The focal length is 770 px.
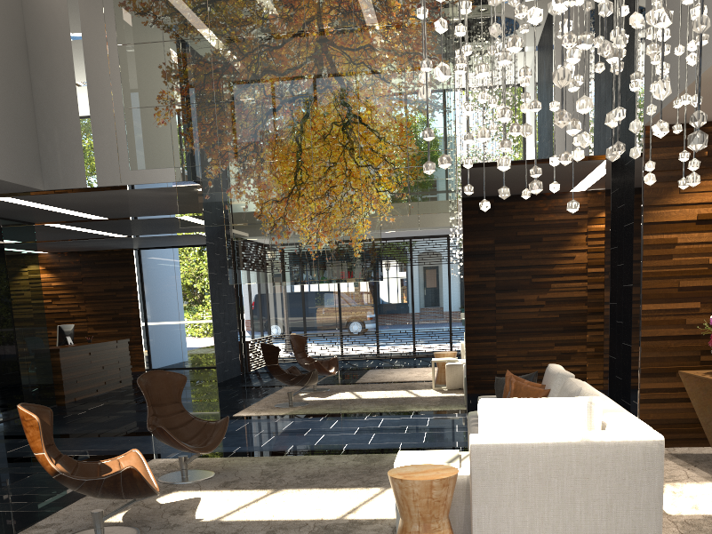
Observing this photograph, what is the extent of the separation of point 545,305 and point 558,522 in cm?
737

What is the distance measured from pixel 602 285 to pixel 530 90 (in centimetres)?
374

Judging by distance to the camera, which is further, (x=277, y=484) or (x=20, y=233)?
(x=20, y=233)

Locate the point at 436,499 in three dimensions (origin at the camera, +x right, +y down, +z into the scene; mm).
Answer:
(429, 1219, 3913)

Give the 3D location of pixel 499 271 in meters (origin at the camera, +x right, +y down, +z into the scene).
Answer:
(2.05, 0.07, 11.22)

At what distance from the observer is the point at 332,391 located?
27.9 feet

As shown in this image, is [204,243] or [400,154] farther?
[204,243]

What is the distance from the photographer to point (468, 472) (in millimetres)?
4400

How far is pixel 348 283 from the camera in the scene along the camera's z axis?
28.0 feet

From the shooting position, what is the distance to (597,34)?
27.2ft

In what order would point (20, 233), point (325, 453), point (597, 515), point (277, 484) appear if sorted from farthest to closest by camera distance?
1. point (20, 233)
2. point (325, 453)
3. point (277, 484)
4. point (597, 515)

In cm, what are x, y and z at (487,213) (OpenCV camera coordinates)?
(186, -72, 1125)

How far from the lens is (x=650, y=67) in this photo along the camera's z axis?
22.0 ft

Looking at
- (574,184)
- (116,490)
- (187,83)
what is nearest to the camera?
(116,490)

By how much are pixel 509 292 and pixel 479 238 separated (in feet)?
2.90

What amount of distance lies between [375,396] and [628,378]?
2.73 m

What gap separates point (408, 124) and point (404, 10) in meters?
0.98

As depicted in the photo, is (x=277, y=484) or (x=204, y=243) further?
(x=204, y=243)

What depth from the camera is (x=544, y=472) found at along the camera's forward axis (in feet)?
13.1

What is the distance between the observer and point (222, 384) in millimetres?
8684

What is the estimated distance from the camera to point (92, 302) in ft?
59.6

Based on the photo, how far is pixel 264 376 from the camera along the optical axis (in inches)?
339

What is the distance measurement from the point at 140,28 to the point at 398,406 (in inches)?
177
